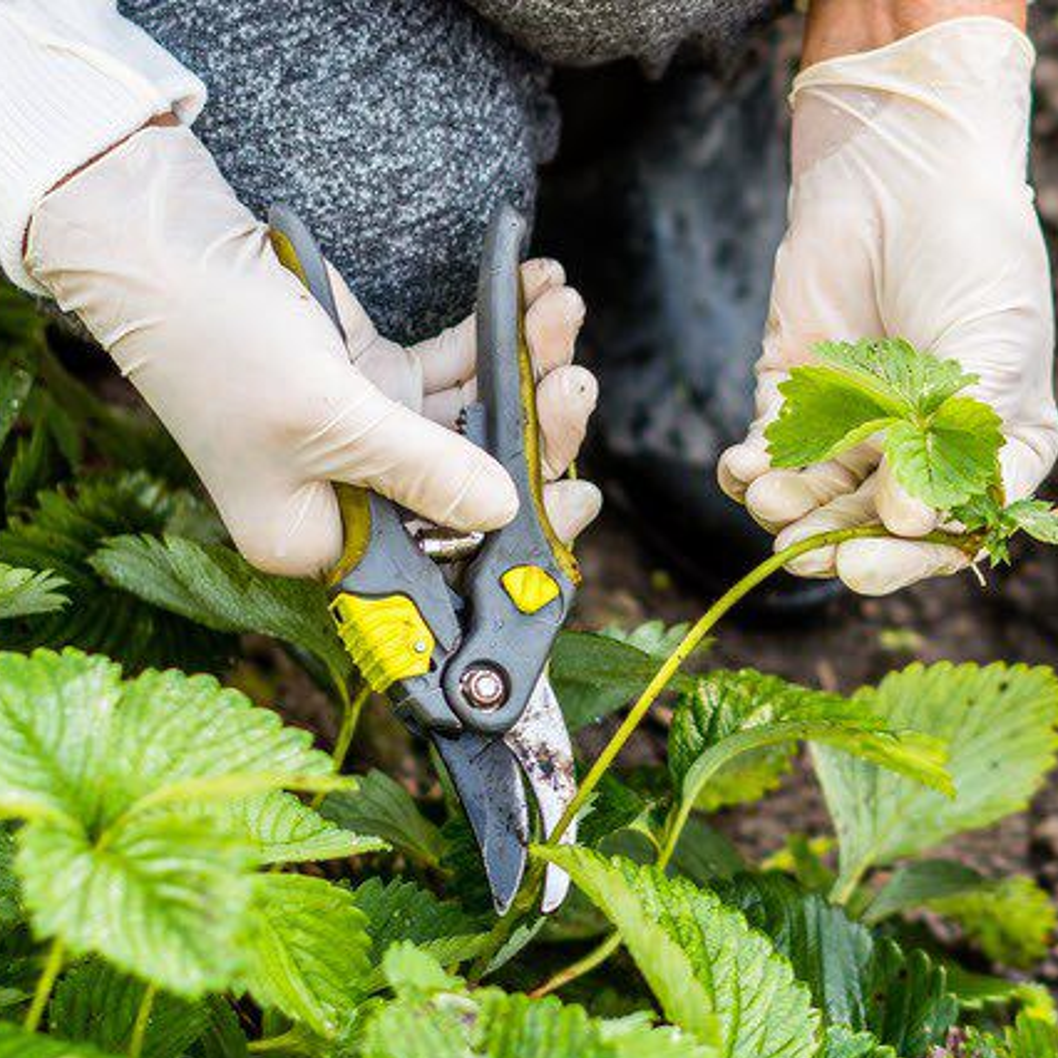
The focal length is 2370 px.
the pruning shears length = 19 centimeters
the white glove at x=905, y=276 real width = 9 centimeters
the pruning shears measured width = 7 centimeters
